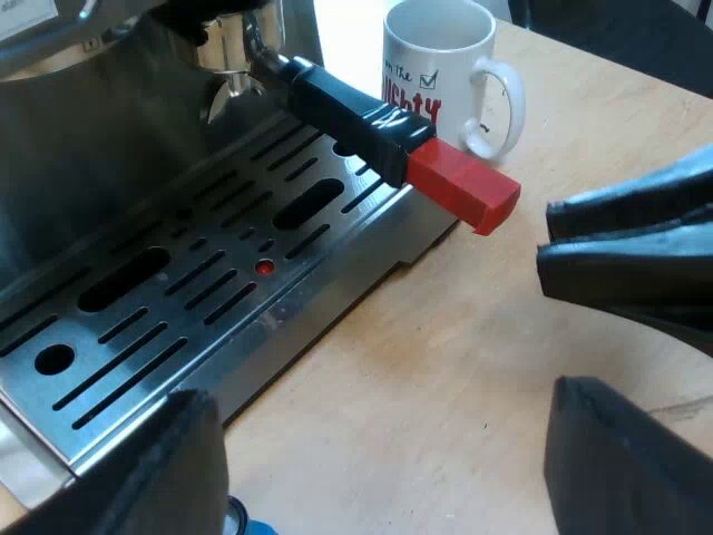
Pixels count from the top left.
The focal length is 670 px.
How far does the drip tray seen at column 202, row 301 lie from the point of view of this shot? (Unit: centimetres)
36.4
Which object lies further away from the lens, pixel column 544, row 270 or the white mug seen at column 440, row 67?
white mug seen at column 440, row 67
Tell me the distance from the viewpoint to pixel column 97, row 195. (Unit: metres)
0.385
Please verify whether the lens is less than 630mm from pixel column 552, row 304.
yes
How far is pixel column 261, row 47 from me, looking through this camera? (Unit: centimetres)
33.6
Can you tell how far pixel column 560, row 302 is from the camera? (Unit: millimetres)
439
